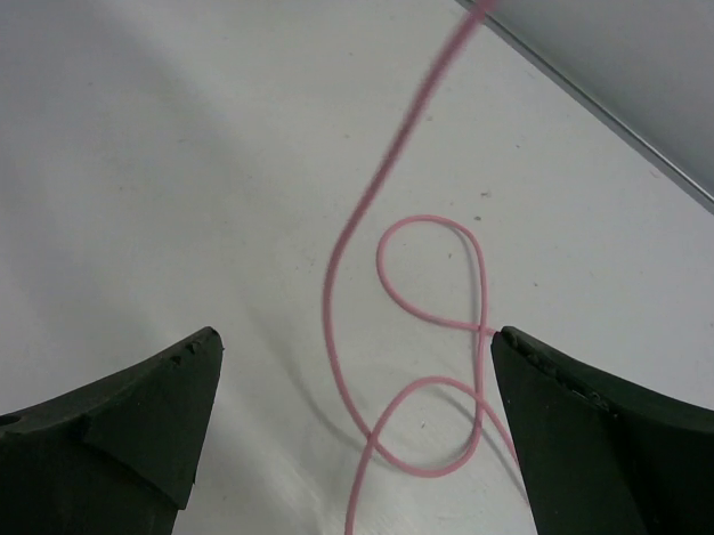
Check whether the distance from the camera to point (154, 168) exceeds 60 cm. no
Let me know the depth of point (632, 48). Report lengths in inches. ~18.3 in
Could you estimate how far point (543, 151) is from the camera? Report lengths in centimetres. ~42.1 cm
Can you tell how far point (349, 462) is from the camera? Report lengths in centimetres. ~27.0 cm
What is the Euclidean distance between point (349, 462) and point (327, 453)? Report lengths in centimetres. ~1.4 cm
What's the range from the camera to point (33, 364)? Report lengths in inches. ~10.2 in
